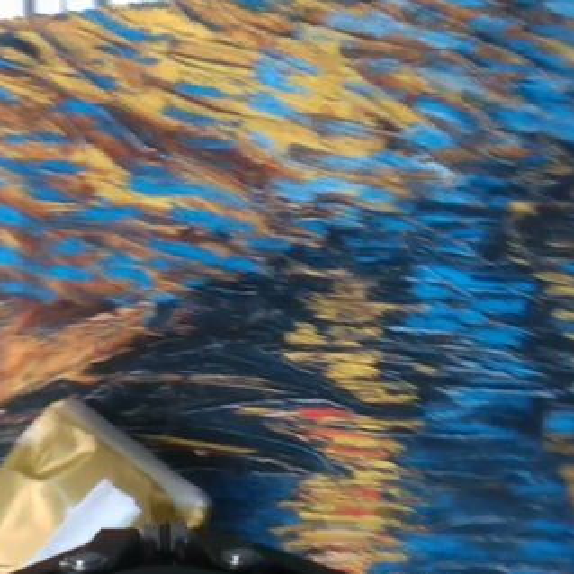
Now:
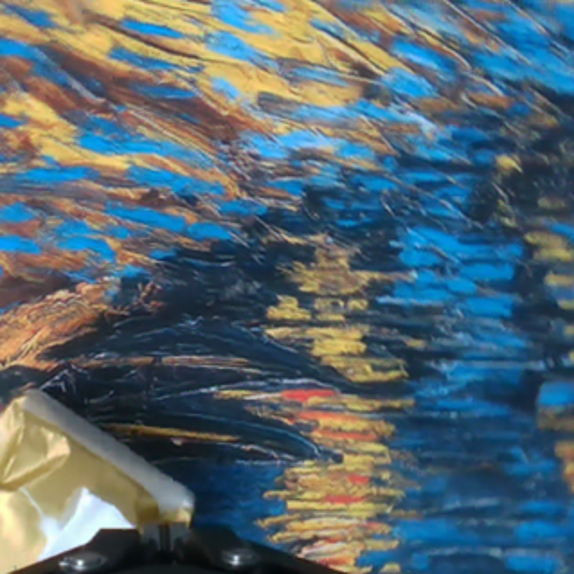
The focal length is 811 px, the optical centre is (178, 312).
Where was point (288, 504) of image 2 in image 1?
[301, 515]
